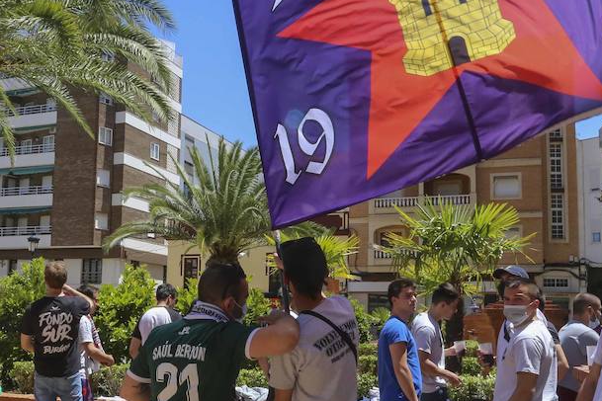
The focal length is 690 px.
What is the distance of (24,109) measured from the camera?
4219 centimetres

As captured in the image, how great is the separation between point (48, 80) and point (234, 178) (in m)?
11.0

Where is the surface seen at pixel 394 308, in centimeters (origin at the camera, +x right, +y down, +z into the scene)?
(70, 83, 522)

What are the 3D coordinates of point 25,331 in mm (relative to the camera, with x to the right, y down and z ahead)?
(-2381, 1130, 5697)

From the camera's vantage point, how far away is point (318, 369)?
2.84 metres

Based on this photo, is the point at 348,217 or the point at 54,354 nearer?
the point at 54,354

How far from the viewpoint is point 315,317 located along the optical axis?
2.92 metres

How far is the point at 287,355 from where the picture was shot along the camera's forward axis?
2.82 metres

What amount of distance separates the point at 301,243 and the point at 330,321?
357mm

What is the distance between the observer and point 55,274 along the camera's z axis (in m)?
5.85

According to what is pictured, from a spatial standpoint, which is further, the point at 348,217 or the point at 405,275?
the point at 348,217

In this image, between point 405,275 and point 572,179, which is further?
point 572,179

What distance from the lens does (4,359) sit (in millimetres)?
9618

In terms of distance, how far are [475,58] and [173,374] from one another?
5.65 feet

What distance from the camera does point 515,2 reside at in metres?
2.63

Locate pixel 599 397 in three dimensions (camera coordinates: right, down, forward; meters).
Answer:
(1.53, 1.02, 3.59)

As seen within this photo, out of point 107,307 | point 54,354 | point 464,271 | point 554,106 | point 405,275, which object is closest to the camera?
point 554,106

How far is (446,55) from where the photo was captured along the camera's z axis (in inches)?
105

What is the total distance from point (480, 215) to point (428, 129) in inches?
880

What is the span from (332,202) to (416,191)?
37.0 metres

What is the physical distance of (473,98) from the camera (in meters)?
2.57

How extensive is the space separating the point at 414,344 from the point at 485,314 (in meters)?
8.00

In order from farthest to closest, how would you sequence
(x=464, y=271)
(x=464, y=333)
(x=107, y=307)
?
1. (x=464, y=271)
2. (x=464, y=333)
3. (x=107, y=307)
